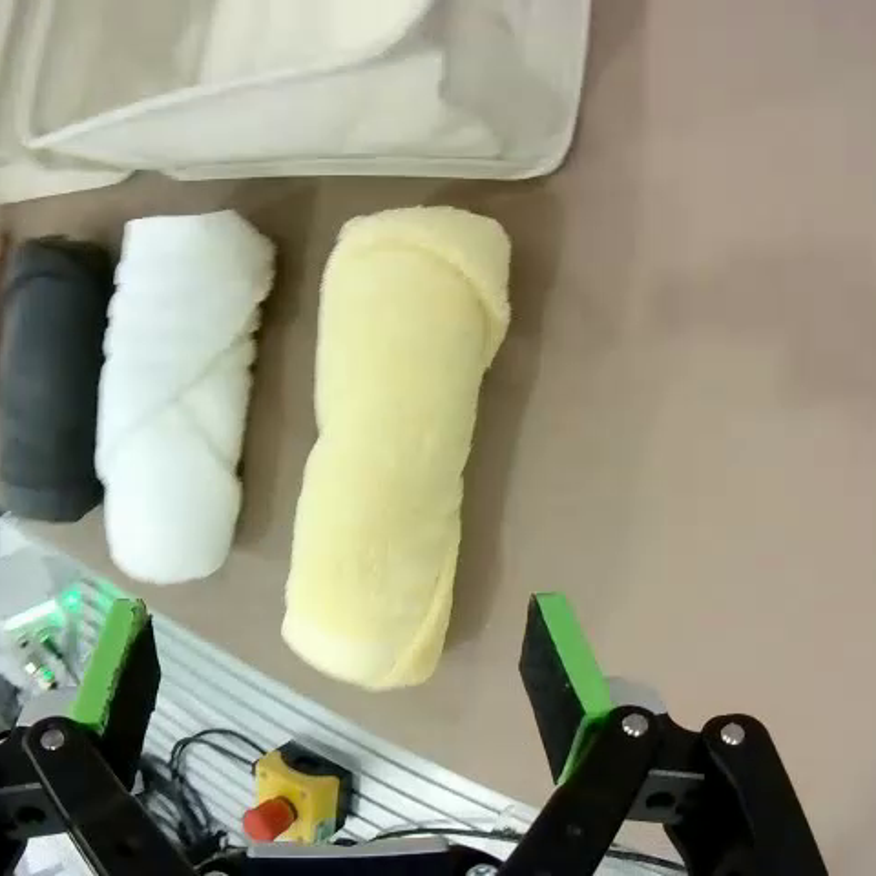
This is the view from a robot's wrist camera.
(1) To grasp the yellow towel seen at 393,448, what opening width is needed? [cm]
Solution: 6.6
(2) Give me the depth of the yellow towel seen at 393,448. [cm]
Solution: 26.8
